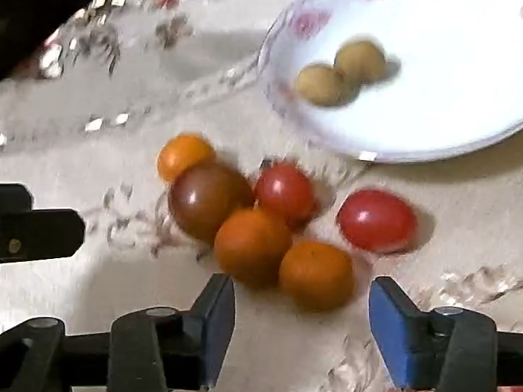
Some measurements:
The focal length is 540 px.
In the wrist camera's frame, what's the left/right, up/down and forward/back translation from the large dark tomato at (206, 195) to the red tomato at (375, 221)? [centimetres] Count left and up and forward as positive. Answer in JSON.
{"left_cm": -7.7, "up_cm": -1.0, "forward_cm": -1.5}
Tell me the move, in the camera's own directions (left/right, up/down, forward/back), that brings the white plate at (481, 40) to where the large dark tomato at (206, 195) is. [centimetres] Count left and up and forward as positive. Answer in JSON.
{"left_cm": 15.2, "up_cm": -8.9, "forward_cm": -6.6}
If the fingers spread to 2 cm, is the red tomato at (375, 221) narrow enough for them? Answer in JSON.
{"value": false}
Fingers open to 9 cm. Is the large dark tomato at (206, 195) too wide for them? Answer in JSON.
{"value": false}
